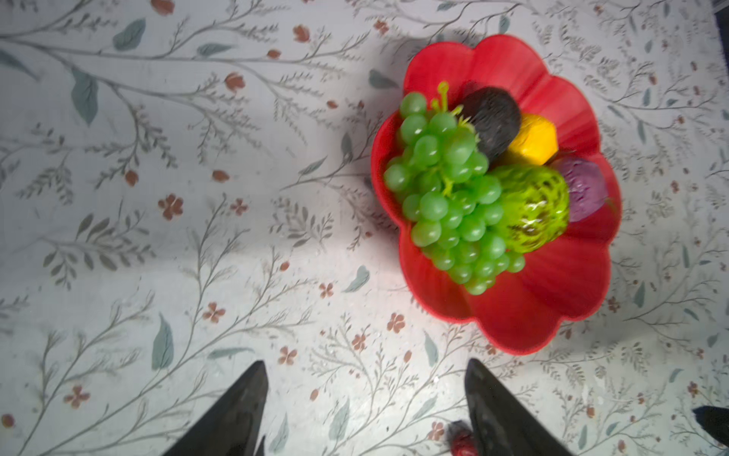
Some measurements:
[request] If the red fruit bowl near [558, 290] moves to the left, does it get farther from the gripper? Write 1 for yes and 0 for no.
[reply] 0
[request] right or left: where does the green ball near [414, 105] have to go to get to the red fruit bowl near [558, 290]?
[reply] right
[request] In the wrist camera image, does the green ball need to be moved right or left to be at the purple fruit near [581, 173]?
[reply] right
[request] To head to the avocado, should the red fruit bowl near [558, 290] move down or up in the image?
[reply] up
[request] Need to move the gripper away from the avocado — which way sideways should it go?
[reply] left
